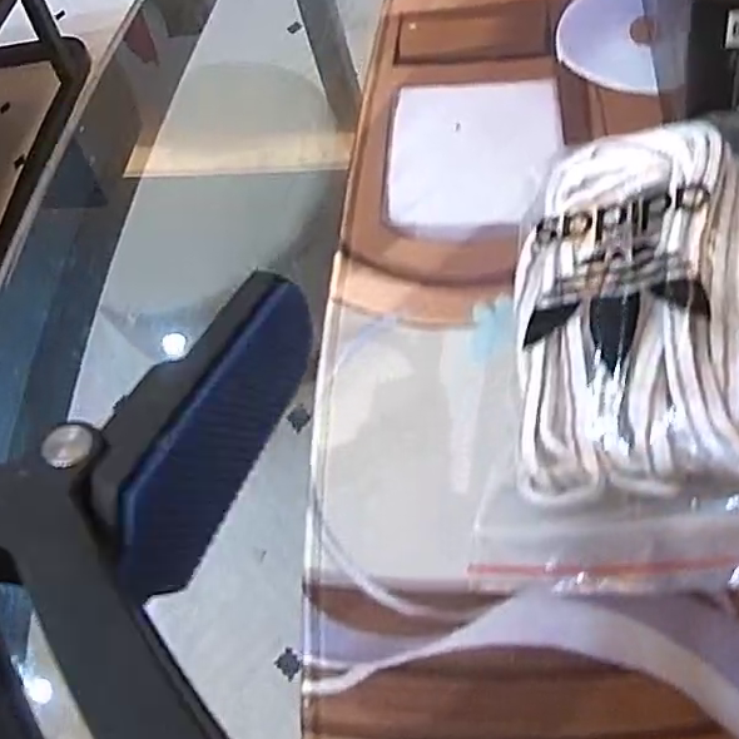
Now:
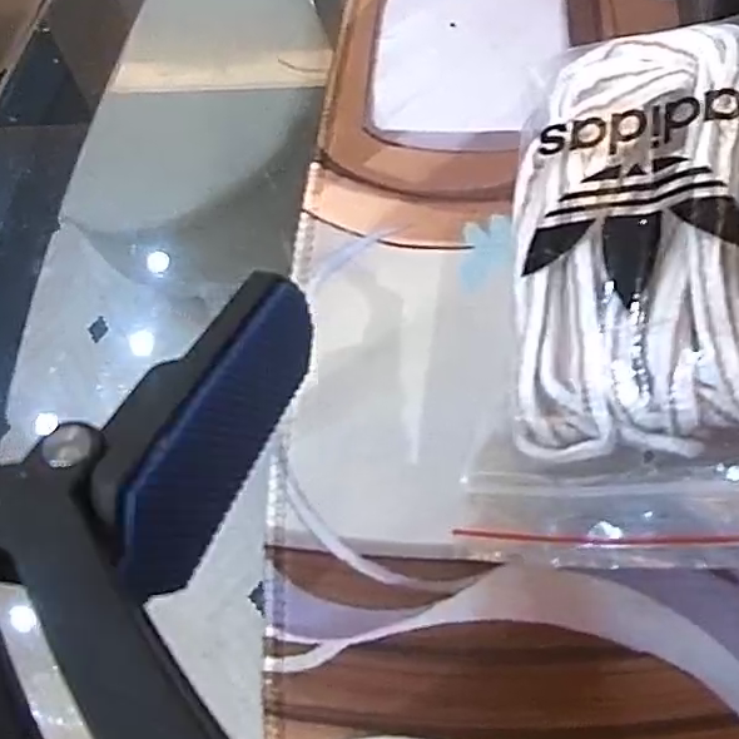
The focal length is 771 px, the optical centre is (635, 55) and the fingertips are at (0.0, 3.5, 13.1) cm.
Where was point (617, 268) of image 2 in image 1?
[603, 339]
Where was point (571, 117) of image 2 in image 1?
[563, 210]
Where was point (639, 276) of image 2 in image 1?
[621, 345]
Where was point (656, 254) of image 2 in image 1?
[636, 327]
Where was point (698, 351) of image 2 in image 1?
[671, 407]
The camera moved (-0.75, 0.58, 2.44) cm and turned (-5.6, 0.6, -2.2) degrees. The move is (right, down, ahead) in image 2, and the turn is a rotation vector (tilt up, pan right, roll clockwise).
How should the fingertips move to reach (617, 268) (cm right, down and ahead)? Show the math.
Same point in image 1: (603, 339)
Lens distortion: too large to triangulate
Depth ≈ 13.7 cm
Right of the camera = (x − centre x) × depth ÷ focal length = (617 − 635) × 13.7 ÷ 771 = -0.3 cm
Down from the camera = (y − centre y) × depth ÷ focal length = (268 − 55) × 13.7 ÷ 771 = 3.8 cm
Offset = (right, down, depth) − fingertips = (-0.3, 3.8, 13.7) − (0.0, 3.5, 13.1) = (-0.3, 0.3, 0.6) cm
Is that point where the fingertips would close? maybe
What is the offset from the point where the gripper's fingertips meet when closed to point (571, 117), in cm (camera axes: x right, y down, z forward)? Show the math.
Same point in image 1: (563, 210)
Lens distortion: too large to triangulate
Depth ≈ 16.7 cm
Right of the camera = (x − centre x) × depth ÷ focal length = (571 − 635) × 16.7 ÷ 771 = -1.4 cm
Down from the camera = (y − centre y) × depth ÷ focal length = (117 − 55) × 16.7 ÷ 771 = 1.3 cm
Offset = (right, down, depth) − fingertips = (-1.4, 1.3, 16.7) − (0.0, 3.5, 13.1) = (-1.4, -2.2, 3.6) cm
Is that point where the fingertips would close? no
